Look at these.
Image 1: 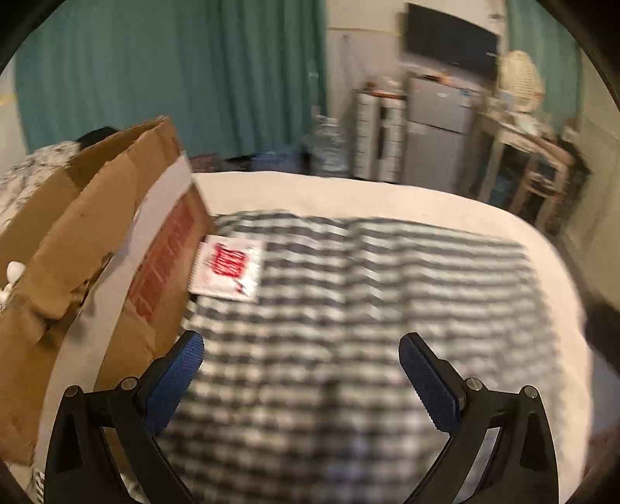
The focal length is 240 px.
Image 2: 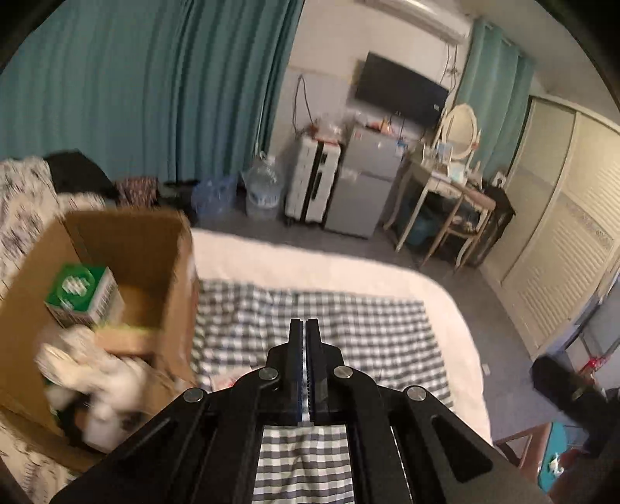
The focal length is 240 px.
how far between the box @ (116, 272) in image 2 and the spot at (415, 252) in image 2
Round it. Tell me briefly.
About 2.02 metres apart.
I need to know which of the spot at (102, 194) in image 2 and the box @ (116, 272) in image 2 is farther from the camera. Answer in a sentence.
I'd go with the spot at (102, 194) in image 2.
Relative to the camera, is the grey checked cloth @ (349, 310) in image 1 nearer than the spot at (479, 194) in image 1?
yep
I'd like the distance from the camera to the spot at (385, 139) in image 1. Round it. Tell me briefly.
Roughly 1.22 metres.
